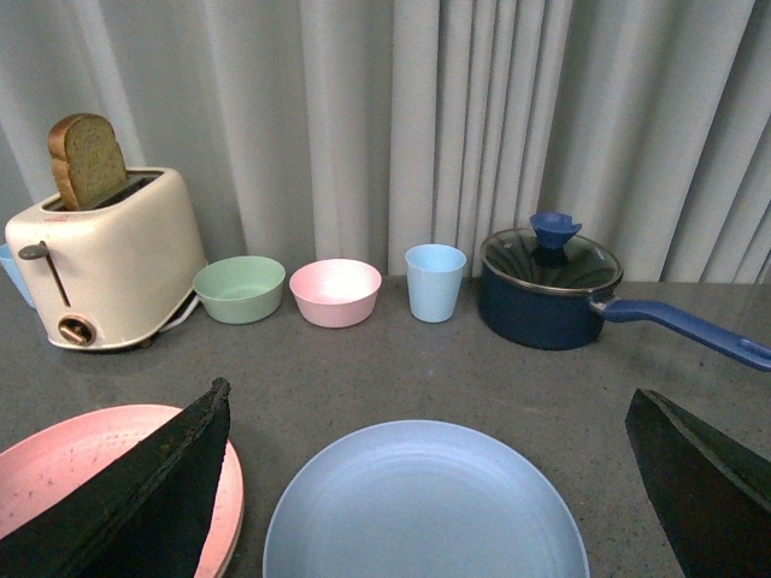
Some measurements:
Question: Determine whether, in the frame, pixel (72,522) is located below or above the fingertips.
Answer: Pixel (72,522) appears below the fingertips in the frame.

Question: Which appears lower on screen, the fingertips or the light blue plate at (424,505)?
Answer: The light blue plate at (424,505) is lower in the photo.

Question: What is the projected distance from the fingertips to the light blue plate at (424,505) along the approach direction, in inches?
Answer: 7 in or so.

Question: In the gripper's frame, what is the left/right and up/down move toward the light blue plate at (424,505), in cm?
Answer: You'd move 2 cm right and 27 cm down.

